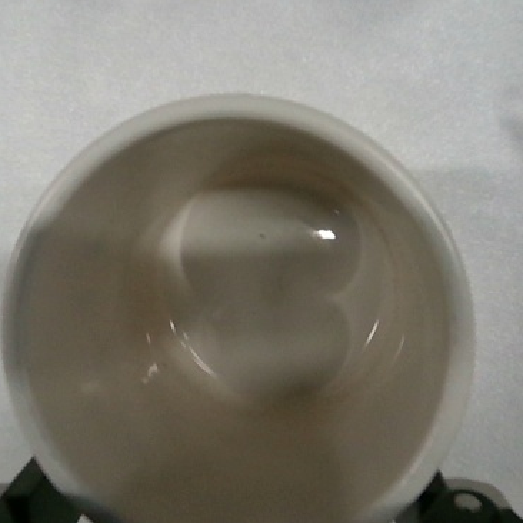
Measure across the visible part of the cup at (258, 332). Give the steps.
Actual span ≈ 12.3 cm
Opposite edges: (3, 332), (472, 332)
Span in pixels = 472 - 3 = 469 px
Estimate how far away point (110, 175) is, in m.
0.127
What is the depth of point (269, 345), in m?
0.179
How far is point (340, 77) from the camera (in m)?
0.188
